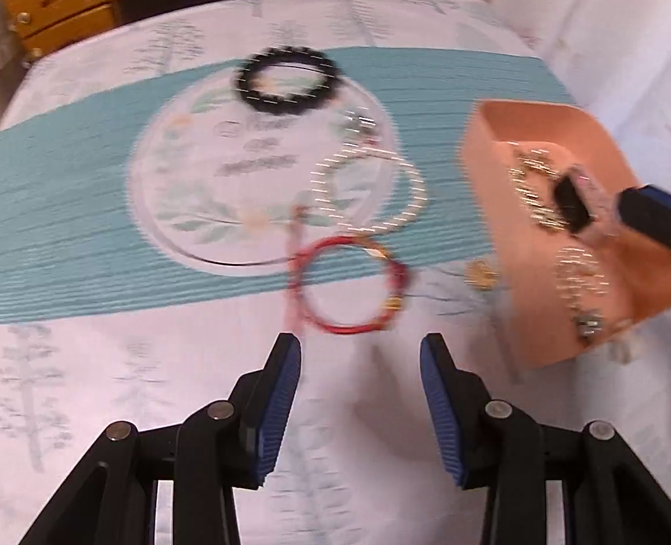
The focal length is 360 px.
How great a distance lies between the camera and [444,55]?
305 mm

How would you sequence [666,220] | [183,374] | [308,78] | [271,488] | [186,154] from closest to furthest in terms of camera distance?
1. [666,220]
2. [271,488]
3. [183,374]
4. [186,154]
5. [308,78]

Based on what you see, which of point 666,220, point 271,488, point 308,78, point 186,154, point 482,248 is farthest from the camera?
point 308,78

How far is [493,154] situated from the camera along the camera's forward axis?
0.655 ft

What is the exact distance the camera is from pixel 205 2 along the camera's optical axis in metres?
0.661

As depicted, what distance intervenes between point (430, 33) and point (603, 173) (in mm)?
241

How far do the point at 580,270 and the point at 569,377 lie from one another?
7.9 centimetres

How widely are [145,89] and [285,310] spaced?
0.257m

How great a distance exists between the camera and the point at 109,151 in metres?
0.244

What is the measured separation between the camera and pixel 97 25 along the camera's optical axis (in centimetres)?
61.6

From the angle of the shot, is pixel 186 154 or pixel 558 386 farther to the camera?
pixel 186 154

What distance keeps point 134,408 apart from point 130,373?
0.83 inches

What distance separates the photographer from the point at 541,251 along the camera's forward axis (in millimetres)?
170

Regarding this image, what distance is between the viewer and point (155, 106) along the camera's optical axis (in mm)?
264

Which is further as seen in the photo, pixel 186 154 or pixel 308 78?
pixel 308 78

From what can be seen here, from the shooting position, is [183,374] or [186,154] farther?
[186,154]

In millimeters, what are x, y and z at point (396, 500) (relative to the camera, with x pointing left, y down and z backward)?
(-30, 124, -163)

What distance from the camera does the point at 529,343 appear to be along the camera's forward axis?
0.190 meters

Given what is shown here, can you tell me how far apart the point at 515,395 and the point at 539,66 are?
36.7cm

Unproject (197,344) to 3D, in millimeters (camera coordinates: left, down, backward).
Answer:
(80, 42, -192)

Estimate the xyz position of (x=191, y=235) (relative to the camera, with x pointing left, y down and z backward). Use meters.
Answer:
(0.093, -0.023, -0.218)

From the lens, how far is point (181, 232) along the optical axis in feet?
0.716

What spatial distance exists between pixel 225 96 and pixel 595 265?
1.082ft
